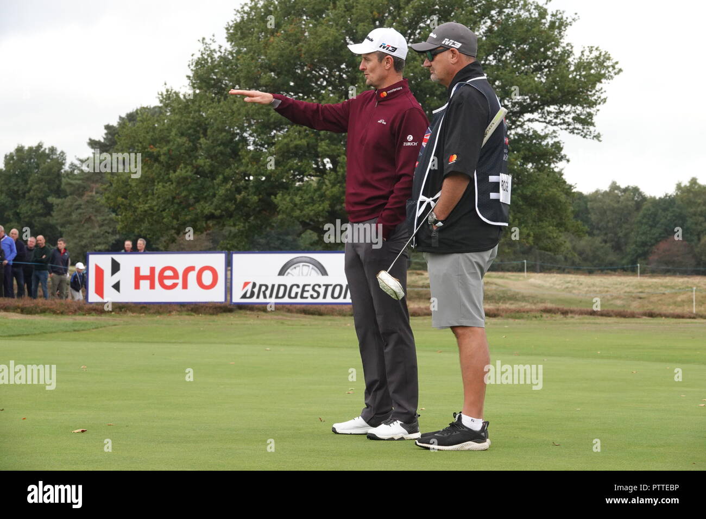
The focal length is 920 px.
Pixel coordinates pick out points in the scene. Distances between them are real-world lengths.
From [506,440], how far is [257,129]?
34444mm

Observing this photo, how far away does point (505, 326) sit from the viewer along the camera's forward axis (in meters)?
24.3

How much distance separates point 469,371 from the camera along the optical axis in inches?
192

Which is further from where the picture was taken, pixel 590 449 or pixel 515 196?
pixel 515 196

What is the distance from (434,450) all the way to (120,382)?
15.9 feet

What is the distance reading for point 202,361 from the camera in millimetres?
11844

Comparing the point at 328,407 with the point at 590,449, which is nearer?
the point at 590,449

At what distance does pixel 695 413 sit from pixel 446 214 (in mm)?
2928

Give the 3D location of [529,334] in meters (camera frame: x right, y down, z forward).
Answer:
(4.02, 1.70, 20.84)

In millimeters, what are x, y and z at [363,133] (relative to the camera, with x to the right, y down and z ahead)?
(61, -768, 5602)

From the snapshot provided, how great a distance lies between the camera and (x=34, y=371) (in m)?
9.35

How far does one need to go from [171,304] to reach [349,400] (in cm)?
1778

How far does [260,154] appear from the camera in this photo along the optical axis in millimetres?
37750

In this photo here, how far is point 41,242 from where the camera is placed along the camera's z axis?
25234 millimetres

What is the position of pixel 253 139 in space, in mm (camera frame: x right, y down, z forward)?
(-4240, -5123, 39219)

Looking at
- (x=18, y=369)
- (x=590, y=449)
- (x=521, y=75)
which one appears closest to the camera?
(x=590, y=449)

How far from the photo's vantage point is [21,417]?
19.3 ft

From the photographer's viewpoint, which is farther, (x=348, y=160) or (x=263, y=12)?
(x=263, y=12)

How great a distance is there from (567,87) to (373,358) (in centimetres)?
3489

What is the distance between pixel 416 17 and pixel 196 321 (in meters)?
20.1

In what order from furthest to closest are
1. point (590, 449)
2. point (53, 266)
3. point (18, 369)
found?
point (53, 266) → point (18, 369) → point (590, 449)

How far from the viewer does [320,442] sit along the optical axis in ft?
16.4

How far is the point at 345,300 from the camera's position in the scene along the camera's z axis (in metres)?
23.8
